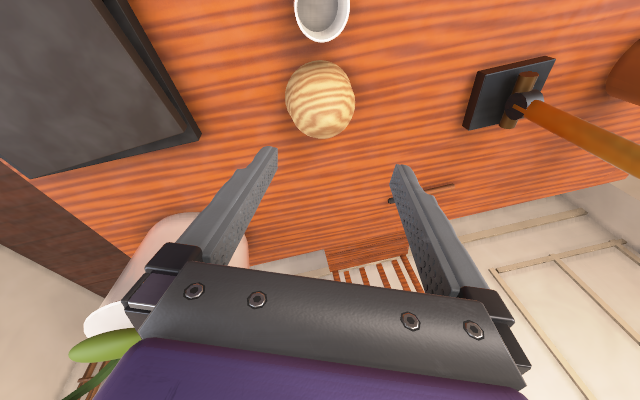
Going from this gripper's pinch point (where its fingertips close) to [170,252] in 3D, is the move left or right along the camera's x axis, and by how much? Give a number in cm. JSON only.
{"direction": "left", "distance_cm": 5.8}

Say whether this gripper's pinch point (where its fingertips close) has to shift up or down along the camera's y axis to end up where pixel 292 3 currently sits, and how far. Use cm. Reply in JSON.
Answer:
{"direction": "up", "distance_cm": 24.9}

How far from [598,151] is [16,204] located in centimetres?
227.0

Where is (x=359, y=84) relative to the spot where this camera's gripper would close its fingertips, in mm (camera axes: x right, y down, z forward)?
(59, -180, 249)

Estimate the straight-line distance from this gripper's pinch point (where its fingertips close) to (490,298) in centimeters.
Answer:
11.5

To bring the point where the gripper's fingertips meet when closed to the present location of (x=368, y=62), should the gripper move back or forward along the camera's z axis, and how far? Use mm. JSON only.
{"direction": "forward", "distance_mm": 227}

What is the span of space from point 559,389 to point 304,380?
1.960 m

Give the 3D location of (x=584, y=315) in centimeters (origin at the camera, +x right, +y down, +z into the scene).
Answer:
(160.2, 69.9, 142.7)

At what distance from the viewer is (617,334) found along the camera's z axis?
4.396 ft

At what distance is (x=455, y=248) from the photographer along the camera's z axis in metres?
0.095

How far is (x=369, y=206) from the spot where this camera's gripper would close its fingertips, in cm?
48.8

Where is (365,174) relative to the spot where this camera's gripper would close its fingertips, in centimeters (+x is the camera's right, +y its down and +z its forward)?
(9.7, -3.7, 39.2)

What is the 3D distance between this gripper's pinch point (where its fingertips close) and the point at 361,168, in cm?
39.0

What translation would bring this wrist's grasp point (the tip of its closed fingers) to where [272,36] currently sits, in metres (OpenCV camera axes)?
(-0.081, -0.218, 0.182)

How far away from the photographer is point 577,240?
175.6 cm

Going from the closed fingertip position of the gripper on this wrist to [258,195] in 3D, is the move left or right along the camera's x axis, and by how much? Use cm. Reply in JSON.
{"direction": "left", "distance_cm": 4.4}

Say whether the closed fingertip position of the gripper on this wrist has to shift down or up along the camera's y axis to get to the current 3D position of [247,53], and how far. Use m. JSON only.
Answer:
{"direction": "up", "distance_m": 0.199}

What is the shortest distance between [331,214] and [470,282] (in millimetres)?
554

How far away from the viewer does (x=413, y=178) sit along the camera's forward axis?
0.144 metres

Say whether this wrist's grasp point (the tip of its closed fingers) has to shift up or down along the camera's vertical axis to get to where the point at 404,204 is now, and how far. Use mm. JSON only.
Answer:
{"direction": "down", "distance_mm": 26}
